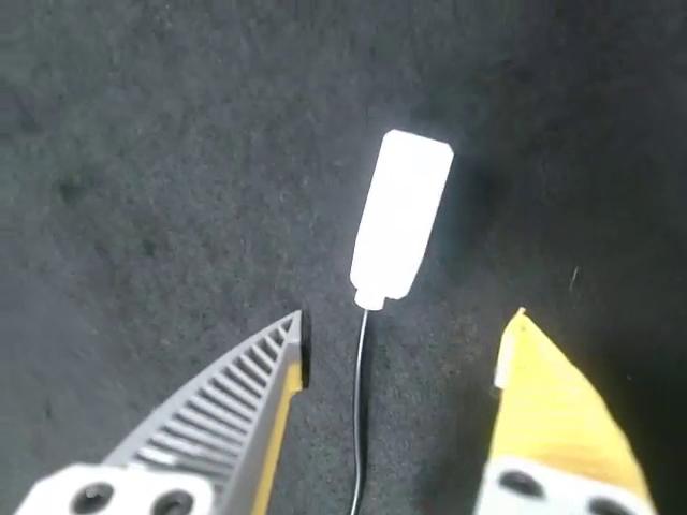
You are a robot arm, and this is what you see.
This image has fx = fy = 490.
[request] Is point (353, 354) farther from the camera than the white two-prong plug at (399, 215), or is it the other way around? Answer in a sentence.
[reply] I'd go with point (353, 354).
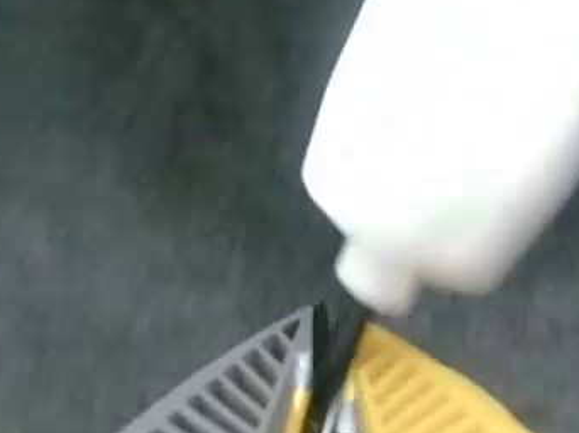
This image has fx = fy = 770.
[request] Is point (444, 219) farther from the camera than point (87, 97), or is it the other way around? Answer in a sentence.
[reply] I'd go with point (87, 97).
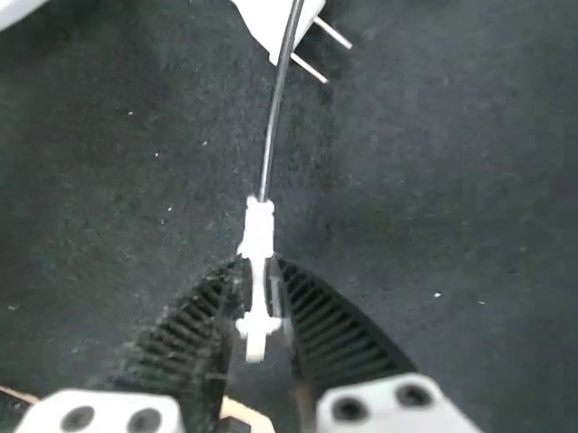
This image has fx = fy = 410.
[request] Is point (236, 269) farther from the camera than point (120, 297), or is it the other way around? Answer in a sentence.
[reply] I'd go with point (120, 297).
